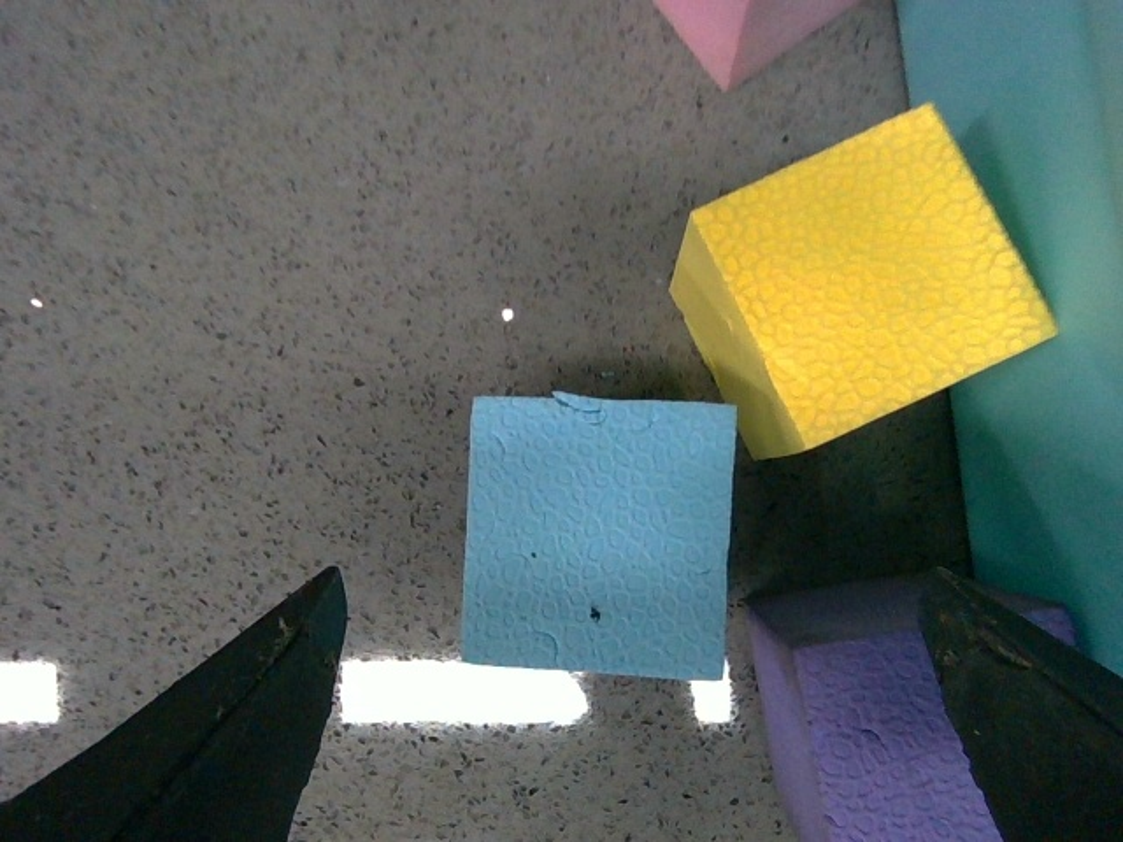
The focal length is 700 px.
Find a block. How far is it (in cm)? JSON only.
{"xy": [855, 281], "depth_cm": 14.8}
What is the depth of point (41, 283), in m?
0.228
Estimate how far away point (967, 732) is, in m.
0.090
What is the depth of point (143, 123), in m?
0.232
